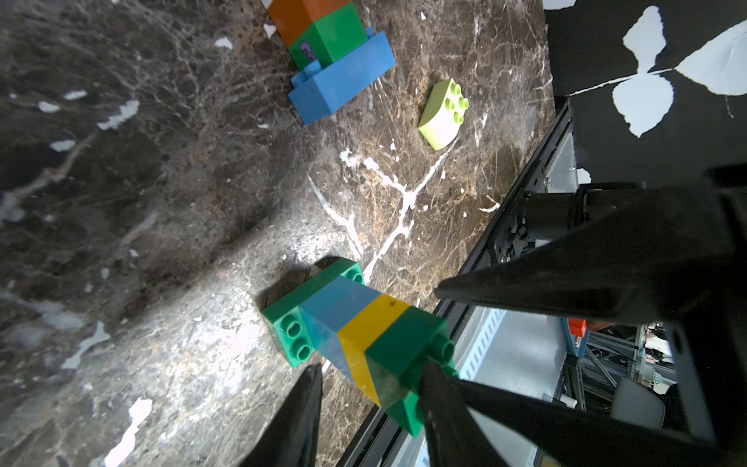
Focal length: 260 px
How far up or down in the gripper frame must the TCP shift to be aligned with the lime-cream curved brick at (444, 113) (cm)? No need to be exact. up by 7 centimeters
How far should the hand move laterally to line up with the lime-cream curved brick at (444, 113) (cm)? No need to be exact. right by 7 centimeters
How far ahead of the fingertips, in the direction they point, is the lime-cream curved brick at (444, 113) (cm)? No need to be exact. 18 centimeters
